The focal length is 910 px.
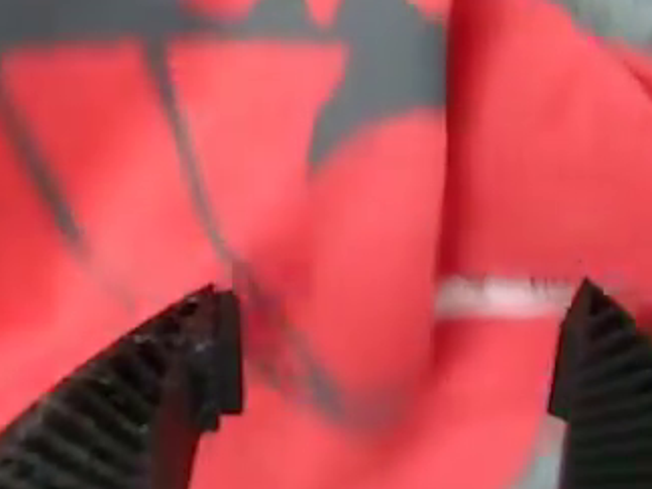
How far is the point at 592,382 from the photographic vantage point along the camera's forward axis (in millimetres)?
111

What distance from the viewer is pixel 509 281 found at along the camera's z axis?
0.178 metres

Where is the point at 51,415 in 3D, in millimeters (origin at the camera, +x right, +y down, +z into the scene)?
(-31, 19, 103)

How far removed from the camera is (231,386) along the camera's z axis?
0.129 m

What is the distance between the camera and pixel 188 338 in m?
0.120

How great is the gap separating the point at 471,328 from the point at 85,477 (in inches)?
4.00

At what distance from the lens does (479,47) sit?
161 mm

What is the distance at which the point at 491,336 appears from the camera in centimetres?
18.1

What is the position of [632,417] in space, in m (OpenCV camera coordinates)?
(0.034, 0.019, 0.105)

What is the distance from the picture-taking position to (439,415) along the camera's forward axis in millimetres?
185

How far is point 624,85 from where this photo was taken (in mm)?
161

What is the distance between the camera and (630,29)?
6.48 inches

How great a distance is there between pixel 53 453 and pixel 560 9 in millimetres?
116

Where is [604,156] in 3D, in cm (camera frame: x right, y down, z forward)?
(5.0, -1.6, 16.4)
